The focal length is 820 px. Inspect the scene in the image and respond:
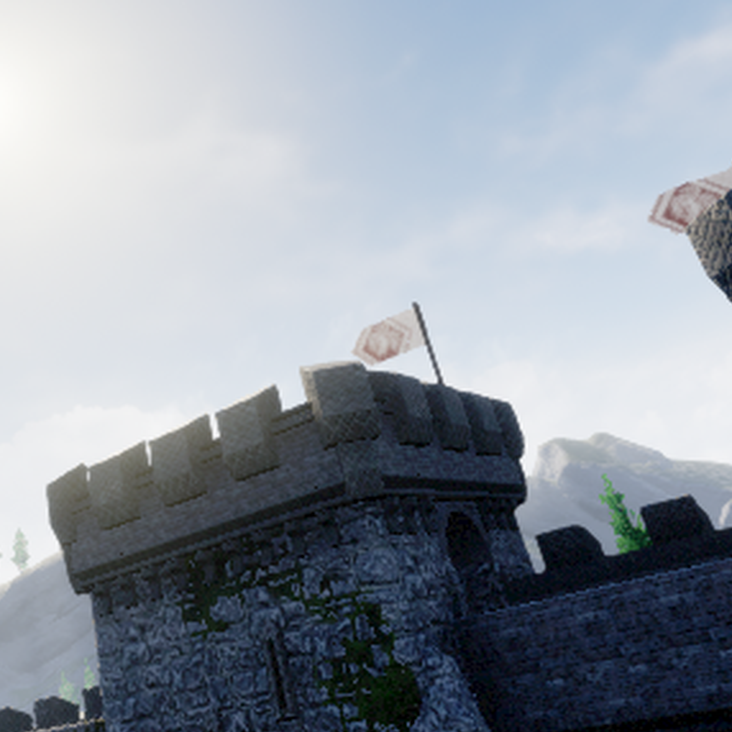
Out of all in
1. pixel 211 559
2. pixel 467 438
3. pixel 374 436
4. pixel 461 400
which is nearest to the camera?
pixel 374 436

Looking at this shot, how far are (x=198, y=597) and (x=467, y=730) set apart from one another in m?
7.47

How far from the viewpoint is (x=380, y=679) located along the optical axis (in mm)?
20273

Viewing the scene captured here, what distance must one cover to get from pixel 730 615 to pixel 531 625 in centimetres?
423

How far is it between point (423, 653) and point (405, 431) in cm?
515

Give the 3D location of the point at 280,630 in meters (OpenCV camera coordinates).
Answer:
(-2.34, 6.36, 21.63)

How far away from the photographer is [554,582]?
82.6ft

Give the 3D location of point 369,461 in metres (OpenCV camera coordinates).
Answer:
(-0.10, 2.18, 20.77)

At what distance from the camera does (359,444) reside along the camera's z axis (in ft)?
68.4

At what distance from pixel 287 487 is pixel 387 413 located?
130 inches

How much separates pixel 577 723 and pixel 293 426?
8887 mm

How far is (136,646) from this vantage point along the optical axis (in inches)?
939

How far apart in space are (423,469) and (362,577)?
3.73 metres

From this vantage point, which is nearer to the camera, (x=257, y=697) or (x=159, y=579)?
(x=257, y=697)

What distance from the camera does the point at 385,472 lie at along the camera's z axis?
69.8 ft

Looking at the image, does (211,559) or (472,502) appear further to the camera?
(472,502)

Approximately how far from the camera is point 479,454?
27.1 metres

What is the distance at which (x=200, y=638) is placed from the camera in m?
22.8

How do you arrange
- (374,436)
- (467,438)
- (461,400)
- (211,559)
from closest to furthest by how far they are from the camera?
(374,436), (211,559), (467,438), (461,400)

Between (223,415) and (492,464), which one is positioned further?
(492,464)

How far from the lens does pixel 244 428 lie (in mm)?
21678

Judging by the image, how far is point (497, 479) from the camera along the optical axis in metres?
27.7

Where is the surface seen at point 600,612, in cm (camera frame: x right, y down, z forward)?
(496, 531, 2098)
